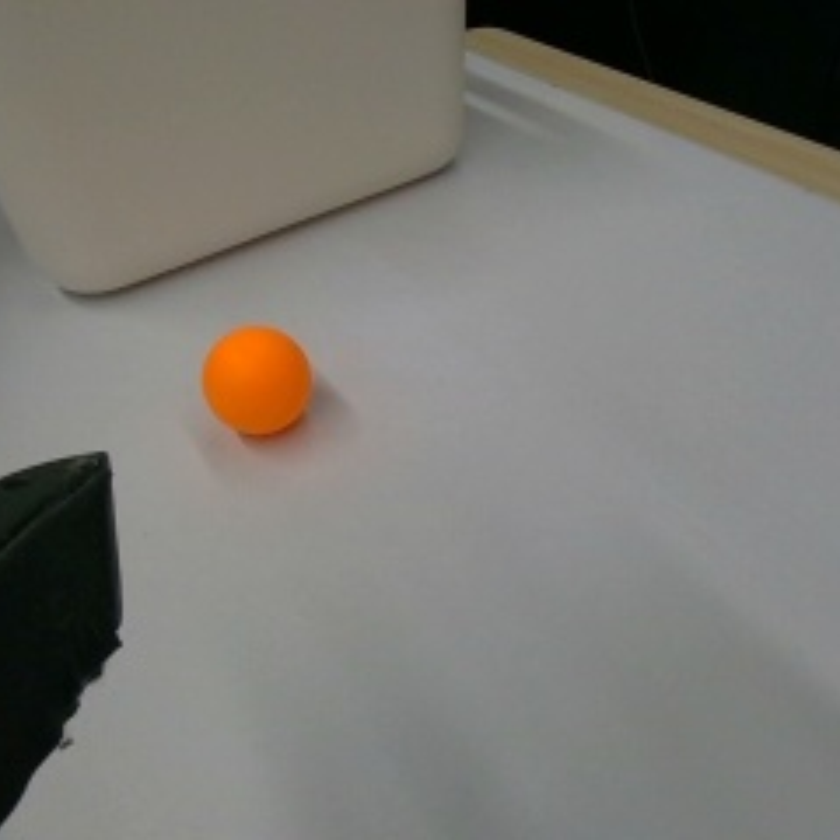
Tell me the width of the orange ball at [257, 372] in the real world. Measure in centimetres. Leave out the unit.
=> 3.7
